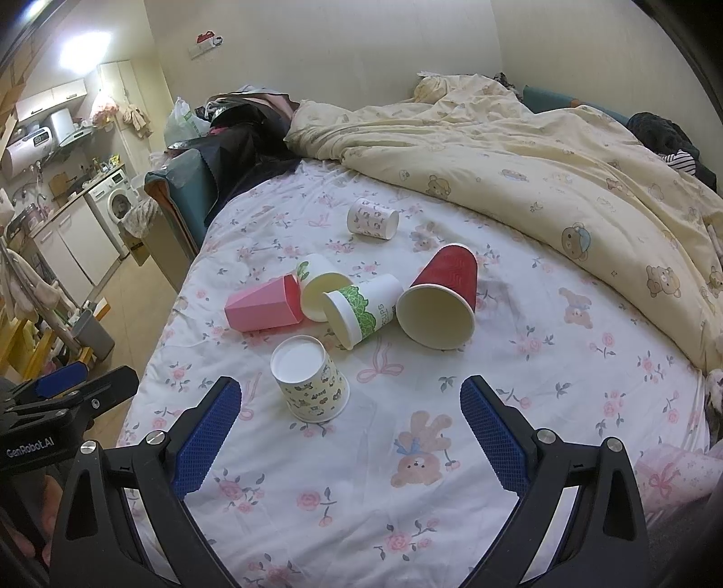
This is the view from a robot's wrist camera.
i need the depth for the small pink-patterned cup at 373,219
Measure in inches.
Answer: ~17.8 in
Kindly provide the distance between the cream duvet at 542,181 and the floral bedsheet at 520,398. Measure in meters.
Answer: ~0.394 m
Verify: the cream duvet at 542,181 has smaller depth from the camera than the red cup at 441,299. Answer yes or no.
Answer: no
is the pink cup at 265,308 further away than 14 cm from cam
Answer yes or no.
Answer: yes
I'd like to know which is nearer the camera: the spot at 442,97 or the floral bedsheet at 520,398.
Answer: the floral bedsheet at 520,398
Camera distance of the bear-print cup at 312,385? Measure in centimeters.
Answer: ~23.2 cm
